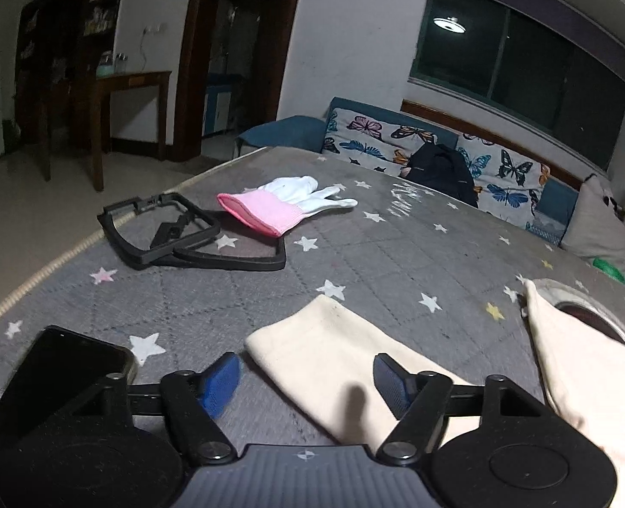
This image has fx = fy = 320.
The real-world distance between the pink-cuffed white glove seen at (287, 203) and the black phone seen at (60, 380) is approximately 10.2 inches.
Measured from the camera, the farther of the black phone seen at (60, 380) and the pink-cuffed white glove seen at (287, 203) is the pink-cuffed white glove.
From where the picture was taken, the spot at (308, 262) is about 10.8 inches away.
